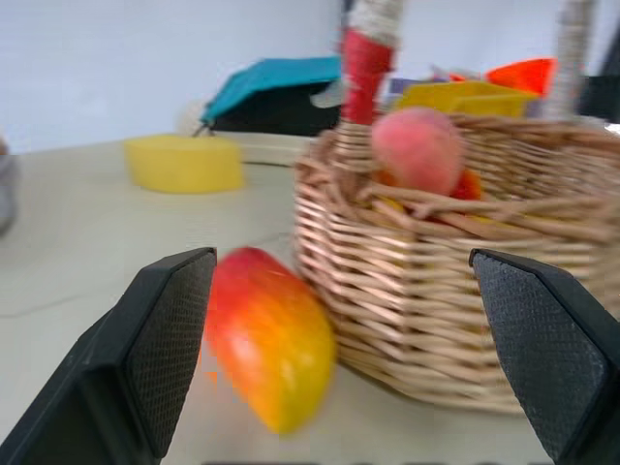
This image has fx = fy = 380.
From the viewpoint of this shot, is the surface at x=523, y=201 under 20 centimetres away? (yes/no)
Yes
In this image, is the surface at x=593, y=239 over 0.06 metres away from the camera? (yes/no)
Yes
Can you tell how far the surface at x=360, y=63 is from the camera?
14.0 centimetres
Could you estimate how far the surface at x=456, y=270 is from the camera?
14.4 centimetres
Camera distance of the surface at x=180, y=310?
7.9 centimetres
